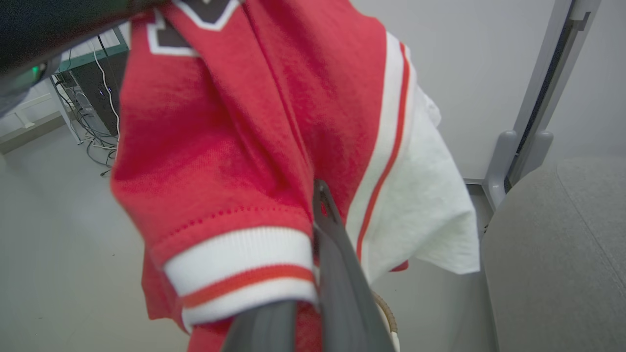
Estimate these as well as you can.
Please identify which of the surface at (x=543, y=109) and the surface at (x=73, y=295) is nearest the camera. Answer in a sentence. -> It's the surface at (x=543, y=109).
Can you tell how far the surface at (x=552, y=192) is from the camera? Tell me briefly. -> Somewhere near 12.4 inches.
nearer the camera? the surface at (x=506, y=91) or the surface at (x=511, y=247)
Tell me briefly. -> The surface at (x=511, y=247), by the look of it.
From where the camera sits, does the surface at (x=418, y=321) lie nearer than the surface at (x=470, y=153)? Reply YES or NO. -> YES
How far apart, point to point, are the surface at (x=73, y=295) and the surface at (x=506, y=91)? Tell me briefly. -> Somewhere around 50.6 inches.
